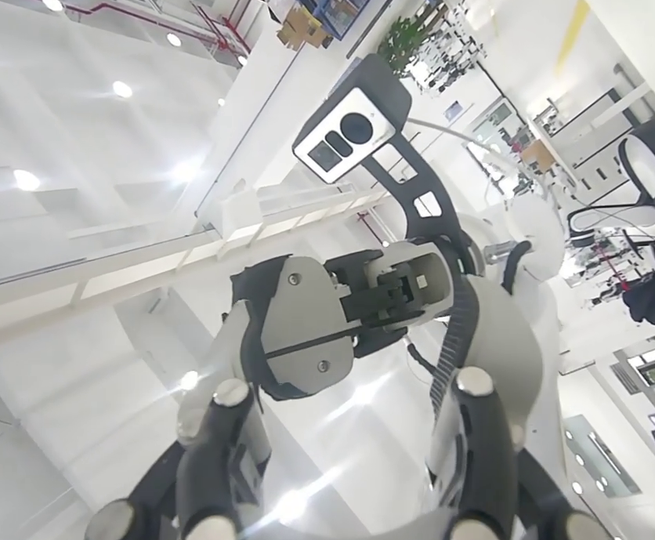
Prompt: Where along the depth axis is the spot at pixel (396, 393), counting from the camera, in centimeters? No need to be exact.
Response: 578 centimeters.

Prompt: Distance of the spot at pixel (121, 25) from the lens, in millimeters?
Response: 5993 millimeters.

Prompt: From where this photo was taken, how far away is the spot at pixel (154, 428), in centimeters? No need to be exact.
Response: 430 centimeters.

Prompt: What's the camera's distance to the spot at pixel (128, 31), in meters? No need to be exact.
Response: 6.04 meters.

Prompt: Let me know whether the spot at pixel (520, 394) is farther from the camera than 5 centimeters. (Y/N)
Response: Y.

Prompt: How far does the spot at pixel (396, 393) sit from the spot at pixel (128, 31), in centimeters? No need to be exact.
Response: 726 centimeters.

